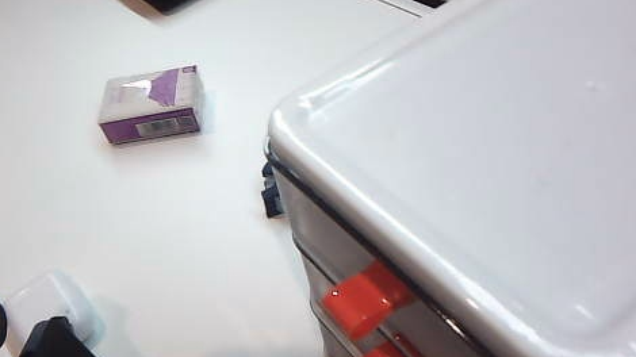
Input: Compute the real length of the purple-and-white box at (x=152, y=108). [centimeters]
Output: ~8.0 centimeters
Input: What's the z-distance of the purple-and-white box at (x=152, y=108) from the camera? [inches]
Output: ~18.2 inches
